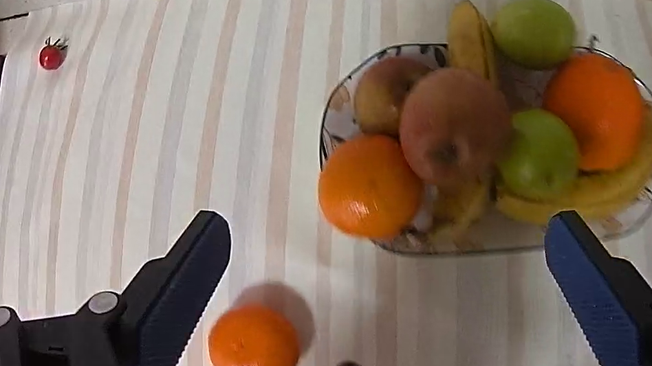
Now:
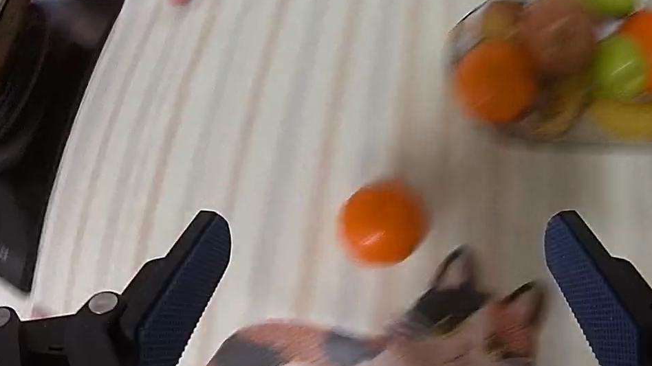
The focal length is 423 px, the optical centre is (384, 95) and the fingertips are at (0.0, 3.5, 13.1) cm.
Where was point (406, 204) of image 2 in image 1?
[280, 326]
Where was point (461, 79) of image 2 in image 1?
[323, 191]
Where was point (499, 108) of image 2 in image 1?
[379, 223]
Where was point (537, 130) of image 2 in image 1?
[430, 240]
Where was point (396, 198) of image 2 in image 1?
[267, 321]
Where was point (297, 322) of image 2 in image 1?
out of view
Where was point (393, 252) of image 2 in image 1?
out of view
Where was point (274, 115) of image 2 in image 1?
[144, 214]
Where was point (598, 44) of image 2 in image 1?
[516, 119]
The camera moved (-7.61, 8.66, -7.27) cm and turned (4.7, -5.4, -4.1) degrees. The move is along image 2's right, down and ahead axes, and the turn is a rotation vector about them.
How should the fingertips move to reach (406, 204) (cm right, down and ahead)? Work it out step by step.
Match in image 1: (280, 326)
Lens distortion: too large to triangulate
Estimated depth: about 29.2 cm
Right of the camera: about 1.6 cm
Down from the camera: about 7.8 cm
Offset = (right, down, depth) - fingertips = (1.6, 7.8, 29.2) - (0.0, 3.5, 13.1) = (1.6, 4.3, 16.1) cm
Between the fingers? no
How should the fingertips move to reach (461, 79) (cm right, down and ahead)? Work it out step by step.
Match in image 1: (323, 191)
Lens distortion: small
Without the rotation = (323, 191) rotated by (-4.7, 5.4, 4.1) degrees = (354, 224)
Shift in y = 224 - 79 = 145 px
Pixels from centre = 224 - 95 = 129 px
Depth = (focal length * move down - pixels from centre * move ahead) / shift = (423 * 8.66 - 129 * (-7.27)) / 145 = (3663.18 - (-937.83)) / 145 = 4601.01 / 145 = 31.7 cm
Right of the camera = (x - centre x) * depth / focal length = (461 - 384) * 31.7 / 423 = 5.8 cm
Down from the camera = (y - centre y) * depth / focal length = (79 - 95) * 31.7 / 423 = -1.2 cm
Offset = (right, down, depth) - fingertips = (5.8, -1.2, 31.7) - (0.0, 3.5, 13.1) = (5.8, -4.7, 18.6) cm
Between the fingers? no
